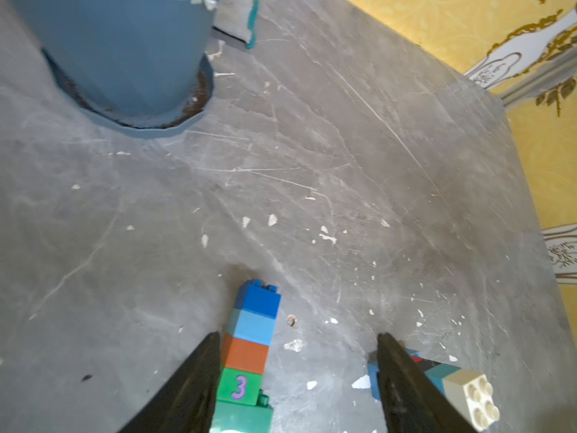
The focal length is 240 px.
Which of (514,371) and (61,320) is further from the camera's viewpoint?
(514,371)

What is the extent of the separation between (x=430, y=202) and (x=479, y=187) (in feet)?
0.57

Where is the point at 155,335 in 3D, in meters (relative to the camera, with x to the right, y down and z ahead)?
(-0.103, 0.087, 0.194)

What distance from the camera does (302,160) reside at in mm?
297

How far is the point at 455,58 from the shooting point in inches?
23.04

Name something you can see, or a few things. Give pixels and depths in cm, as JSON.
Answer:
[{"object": "blue-grey pot", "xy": [115, 56], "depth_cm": 15.3}]

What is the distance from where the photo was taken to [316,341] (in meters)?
0.25

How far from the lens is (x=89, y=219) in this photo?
0.19m

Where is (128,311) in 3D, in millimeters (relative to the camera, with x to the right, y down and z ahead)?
(-123, 68, 190)

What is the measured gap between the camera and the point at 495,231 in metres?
0.45

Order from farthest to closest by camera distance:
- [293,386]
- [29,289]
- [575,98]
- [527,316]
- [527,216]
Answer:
[575,98], [527,216], [527,316], [293,386], [29,289]

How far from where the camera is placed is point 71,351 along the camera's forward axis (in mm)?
173

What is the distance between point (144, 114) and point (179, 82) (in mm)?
47

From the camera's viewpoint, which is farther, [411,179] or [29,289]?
[411,179]

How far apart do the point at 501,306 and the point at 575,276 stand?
1.059 ft

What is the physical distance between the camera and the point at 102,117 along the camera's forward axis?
201mm

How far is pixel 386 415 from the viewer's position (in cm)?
8.6

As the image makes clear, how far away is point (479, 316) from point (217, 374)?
42.9 cm
